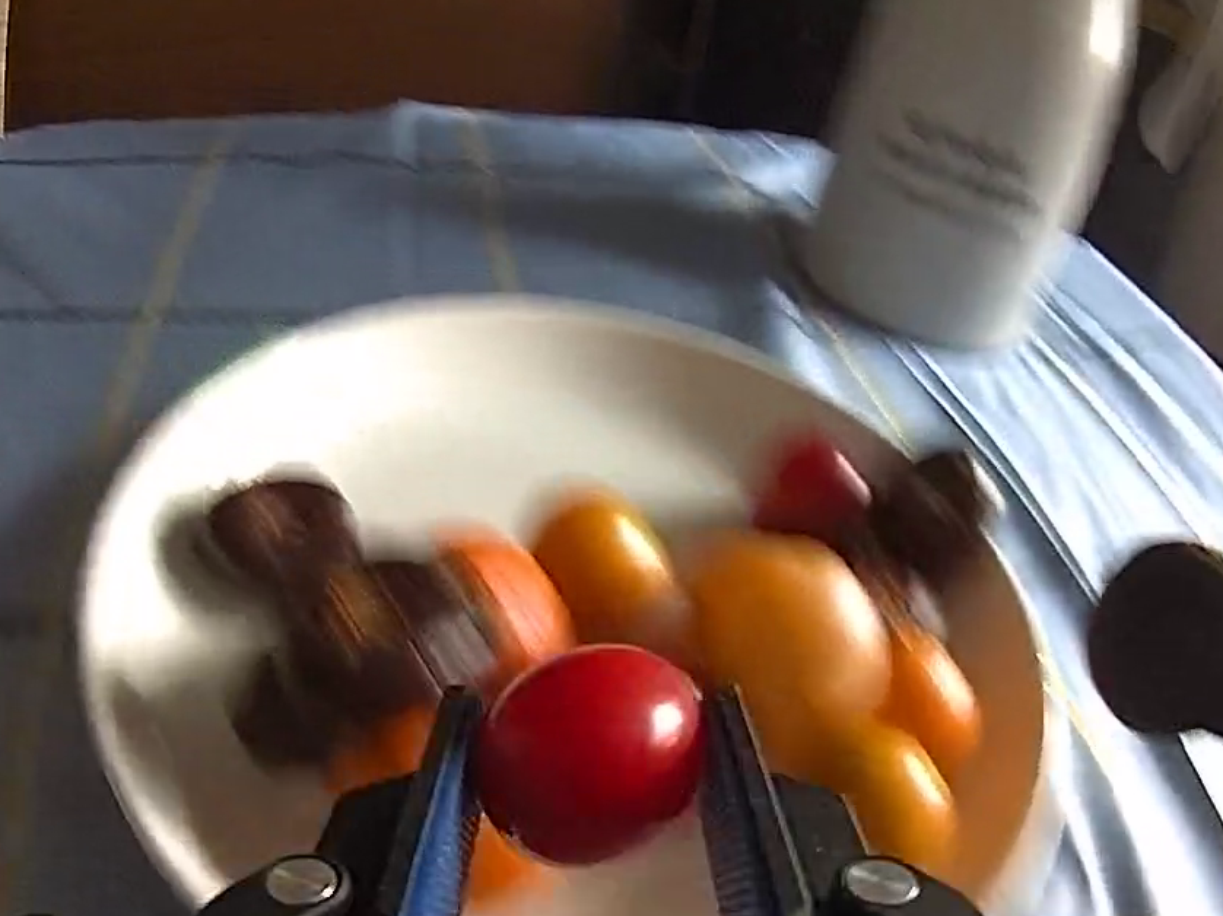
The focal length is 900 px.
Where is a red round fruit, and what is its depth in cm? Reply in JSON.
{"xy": [594, 775], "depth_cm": 10.7}
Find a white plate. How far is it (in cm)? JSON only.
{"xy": [485, 396], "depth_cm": 30.3}
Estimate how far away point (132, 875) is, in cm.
17.3
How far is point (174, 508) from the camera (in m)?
0.220
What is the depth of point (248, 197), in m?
0.425
